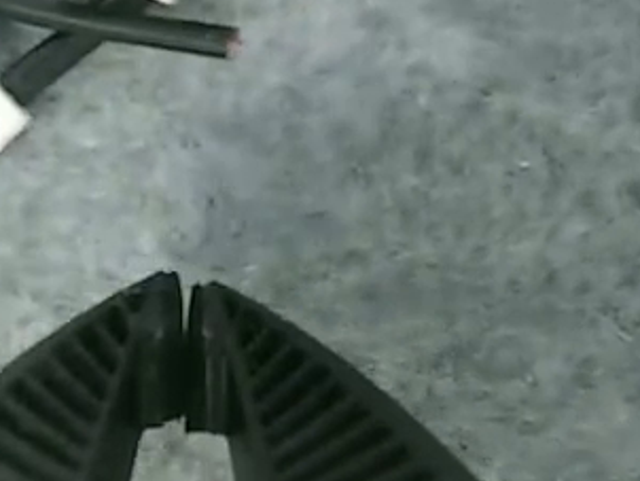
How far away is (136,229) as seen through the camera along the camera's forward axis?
0.456 feet

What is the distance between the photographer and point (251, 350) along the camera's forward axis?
11.6cm

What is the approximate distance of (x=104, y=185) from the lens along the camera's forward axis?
0.137 metres

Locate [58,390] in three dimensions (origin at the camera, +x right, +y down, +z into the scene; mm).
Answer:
(-29, 17, 106)

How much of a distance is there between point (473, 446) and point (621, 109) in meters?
0.055

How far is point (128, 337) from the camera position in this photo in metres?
0.115

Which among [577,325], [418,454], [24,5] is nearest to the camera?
[418,454]

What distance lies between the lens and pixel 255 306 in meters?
0.123

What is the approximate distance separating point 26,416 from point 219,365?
1.01 inches

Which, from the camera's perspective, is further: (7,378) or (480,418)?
(480,418)

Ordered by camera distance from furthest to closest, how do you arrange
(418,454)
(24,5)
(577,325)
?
(577,325)
(24,5)
(418,454)

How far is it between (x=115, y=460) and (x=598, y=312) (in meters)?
0.079

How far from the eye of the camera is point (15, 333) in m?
0.139

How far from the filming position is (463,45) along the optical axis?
141 mm

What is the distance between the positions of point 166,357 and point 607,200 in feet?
0.234

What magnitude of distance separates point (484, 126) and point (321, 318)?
38 mm

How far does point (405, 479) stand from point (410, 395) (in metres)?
0.052

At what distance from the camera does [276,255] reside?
5.59 inches

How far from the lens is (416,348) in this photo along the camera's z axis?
14.7 cm

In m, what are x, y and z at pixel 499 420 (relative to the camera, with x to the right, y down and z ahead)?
(0.027, 0.027, 0.150)

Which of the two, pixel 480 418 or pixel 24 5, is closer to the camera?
pixel 24 5

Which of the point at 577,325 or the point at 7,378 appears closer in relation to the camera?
the point at 7,378

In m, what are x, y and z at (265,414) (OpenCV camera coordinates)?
(-0.006, 0.019, 0.105)
